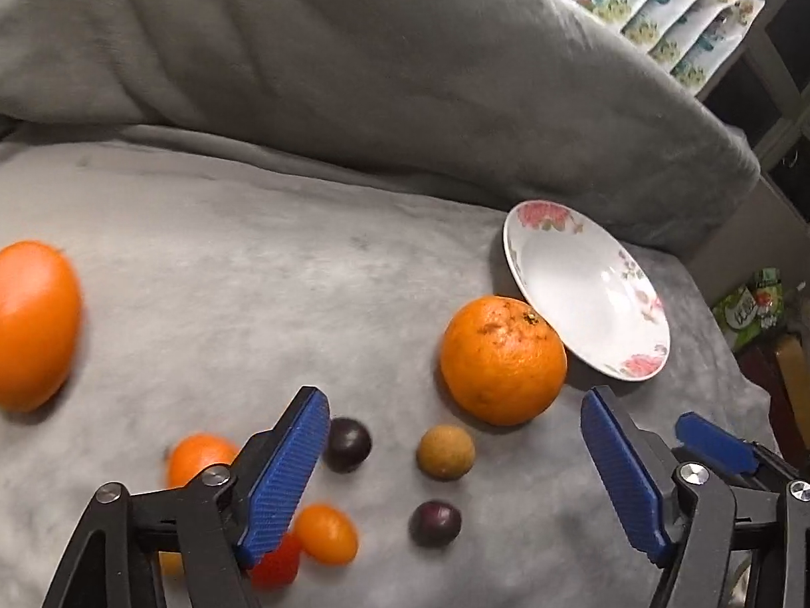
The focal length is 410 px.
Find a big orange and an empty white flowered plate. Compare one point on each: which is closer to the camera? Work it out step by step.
Big orange: at (502, 360), depth ≈ 19.9 cm
Empty white flowered plate: at (597, 301), depth ≈ 35.4 cm
Comparison: 19.9 < 35.4
Answer: big orange
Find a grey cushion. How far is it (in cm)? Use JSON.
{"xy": [331, 21], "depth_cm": 19.9}
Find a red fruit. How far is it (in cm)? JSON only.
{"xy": [278, 567], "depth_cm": 11.3}
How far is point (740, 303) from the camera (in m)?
0.74
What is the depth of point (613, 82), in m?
0.29
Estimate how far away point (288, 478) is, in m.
0.08
